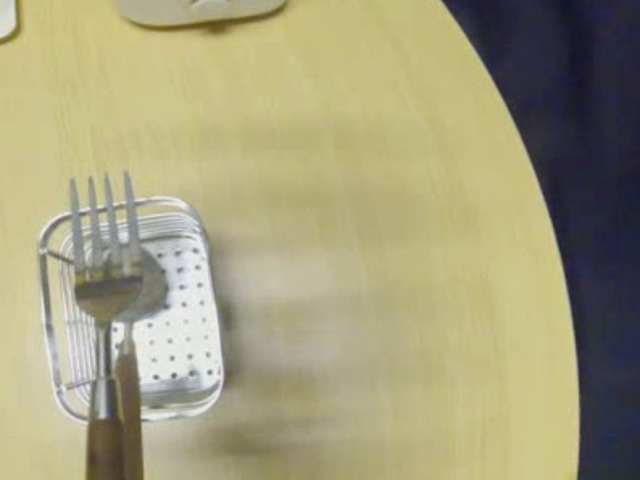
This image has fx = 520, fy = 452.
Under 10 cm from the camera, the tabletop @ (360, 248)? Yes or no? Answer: No
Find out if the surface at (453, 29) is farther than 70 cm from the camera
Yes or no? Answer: No
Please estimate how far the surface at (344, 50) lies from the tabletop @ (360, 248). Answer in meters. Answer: About 0.174 m, straight-line.
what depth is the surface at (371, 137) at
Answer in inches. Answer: I'd estimate 14.0 in.
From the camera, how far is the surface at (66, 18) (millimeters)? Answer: I'd say 348 mm.
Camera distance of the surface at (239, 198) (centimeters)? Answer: The depth is 32.9 cm.
